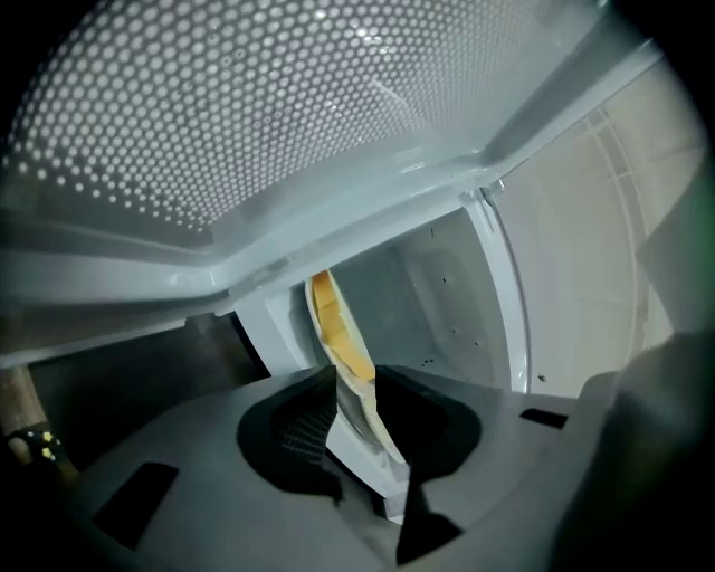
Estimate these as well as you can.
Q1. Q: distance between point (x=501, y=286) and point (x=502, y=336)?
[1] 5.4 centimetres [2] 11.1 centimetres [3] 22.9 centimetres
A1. [1]

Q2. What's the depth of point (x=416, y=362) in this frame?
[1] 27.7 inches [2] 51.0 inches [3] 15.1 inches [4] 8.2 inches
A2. [3]

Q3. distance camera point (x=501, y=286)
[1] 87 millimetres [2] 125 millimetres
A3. [2]

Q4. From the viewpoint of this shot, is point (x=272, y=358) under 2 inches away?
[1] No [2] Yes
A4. [1]

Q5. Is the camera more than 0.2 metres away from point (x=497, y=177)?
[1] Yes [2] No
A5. [2]

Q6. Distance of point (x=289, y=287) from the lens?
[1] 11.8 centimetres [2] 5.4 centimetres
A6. [1]

